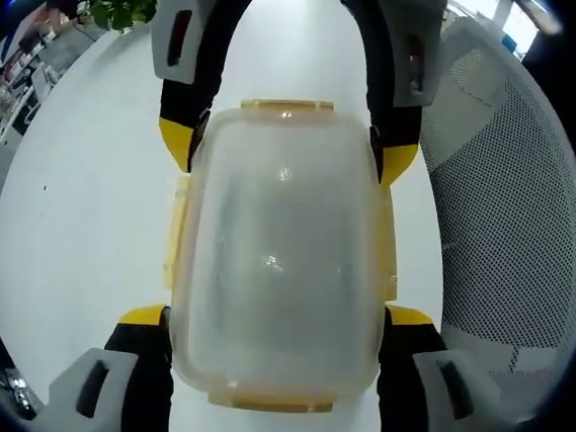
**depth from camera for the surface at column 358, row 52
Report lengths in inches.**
Maybe 10.5 inches.

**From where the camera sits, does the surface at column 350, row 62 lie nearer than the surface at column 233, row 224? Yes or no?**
no

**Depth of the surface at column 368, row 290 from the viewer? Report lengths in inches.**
The surface at column 368, row 290 sits about 4.7 inches away.

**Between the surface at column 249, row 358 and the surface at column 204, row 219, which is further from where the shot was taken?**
The surface at column 204, row 219 is farther.

